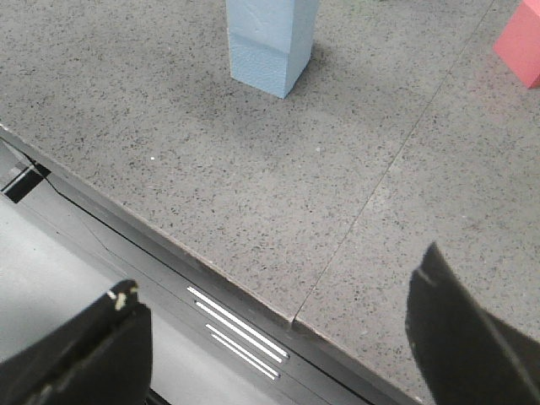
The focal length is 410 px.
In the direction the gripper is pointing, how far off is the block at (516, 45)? 34.5 centimetres or so.
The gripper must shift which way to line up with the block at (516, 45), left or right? Right, that's it.
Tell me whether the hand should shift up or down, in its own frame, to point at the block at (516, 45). Move the gripper up.
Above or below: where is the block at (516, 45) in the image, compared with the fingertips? In the image, the block at (516, 45) is above the fingertips.
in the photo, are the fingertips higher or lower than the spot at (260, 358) The fingertips are higher in the photo.
